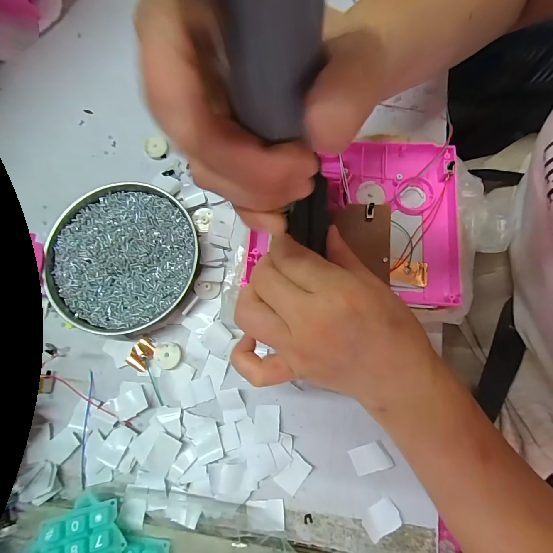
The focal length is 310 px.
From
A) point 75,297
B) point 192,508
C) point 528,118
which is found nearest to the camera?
point 192,508

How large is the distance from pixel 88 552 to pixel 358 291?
0.843 feet

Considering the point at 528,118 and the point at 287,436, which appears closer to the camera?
the point at 287,436

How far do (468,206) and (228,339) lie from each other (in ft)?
0.75

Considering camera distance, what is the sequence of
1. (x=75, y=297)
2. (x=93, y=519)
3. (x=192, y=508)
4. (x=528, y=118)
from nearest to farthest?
1. (x=93, y=519)
2. (x=192, y=508)
3. (x=75, y=297)
4. (x=528, y=118)

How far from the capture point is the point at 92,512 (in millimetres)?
226

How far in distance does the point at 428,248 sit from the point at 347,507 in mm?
214

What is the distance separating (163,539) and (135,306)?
0.18 meters

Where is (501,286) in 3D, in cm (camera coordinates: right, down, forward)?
(20.9, 0.9, 28.9)

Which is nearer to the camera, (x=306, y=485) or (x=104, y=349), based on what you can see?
(x=306, y=485)

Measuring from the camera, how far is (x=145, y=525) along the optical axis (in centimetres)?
24.0

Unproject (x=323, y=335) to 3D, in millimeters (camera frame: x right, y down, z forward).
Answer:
(26, 33, 175)

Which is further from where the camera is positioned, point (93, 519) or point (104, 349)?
point (104, 349)

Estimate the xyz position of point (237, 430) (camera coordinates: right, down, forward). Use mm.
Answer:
(-33, 128, 259)

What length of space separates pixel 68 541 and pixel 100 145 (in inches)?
13.48

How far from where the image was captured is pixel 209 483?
24.5cm

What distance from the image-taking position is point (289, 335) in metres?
0.18

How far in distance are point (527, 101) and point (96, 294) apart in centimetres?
95.7

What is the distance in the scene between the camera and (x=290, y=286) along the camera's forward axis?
0.18 meters

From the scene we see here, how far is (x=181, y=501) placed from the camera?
24.5 cm

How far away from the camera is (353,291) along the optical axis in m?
0.17

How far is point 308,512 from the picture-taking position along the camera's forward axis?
0.24 m

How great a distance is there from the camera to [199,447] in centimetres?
25.3
